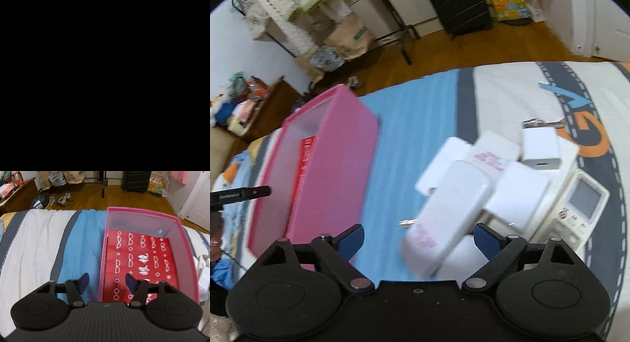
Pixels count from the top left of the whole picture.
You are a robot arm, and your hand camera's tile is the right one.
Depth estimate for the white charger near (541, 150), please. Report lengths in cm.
Maybe 16.4cm.

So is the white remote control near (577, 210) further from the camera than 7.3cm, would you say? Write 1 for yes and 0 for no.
1

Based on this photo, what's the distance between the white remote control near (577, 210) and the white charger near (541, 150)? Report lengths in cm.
Straight line: 7.2cm.

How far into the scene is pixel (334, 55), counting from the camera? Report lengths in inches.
It's roughly 46.7in from the lens.

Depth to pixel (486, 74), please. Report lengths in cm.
It's 28.1cm away.

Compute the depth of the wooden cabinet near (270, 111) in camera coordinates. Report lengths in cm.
I'd estimate 88.4cm.

